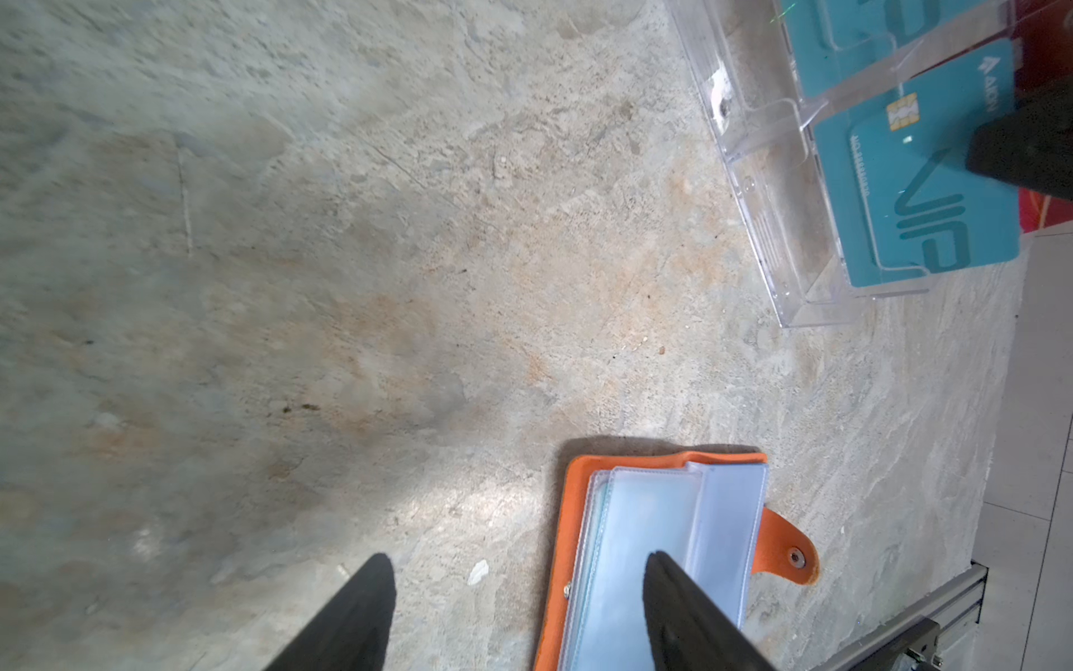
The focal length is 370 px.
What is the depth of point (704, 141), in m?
0.173
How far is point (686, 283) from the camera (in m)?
0.177
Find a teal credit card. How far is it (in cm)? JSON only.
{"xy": [918, 213], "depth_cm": 17.2}
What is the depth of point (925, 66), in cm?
14.6
